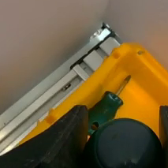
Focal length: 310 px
What's the distance from my viewpoint to the green screwdriver at <106, 105>?
32.4 cm
Camera distance of pixel <8, 94>?
32.2 cm
How much distance separates the camera from pixel <12, 74>?
28.3 cm
In this image, is pixel <52, 87> over 80 cm away from the camera?
no
How far is pixel <18, 95> from where the picture was taken?
34.9 cm
Distance of pixel <132, 49> from the lens?
31.1 cm
Depth estimate for pixel <38, 68>, please.
32.2 cm
How much distance separates the camera from pixel <111, 47>?
38.2 cm
